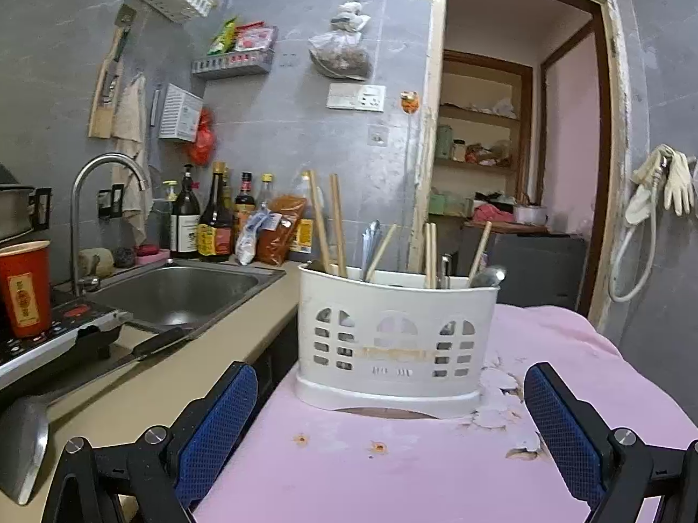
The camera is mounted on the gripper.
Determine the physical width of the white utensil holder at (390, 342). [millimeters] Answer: It's about 171 millimeters across.
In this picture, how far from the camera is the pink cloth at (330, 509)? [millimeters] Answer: I'd estimate 173 millimeters.
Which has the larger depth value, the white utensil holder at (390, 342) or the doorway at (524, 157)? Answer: The doorway, by depth.
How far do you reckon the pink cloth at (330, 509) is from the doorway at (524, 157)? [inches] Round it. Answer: About 91 inches.
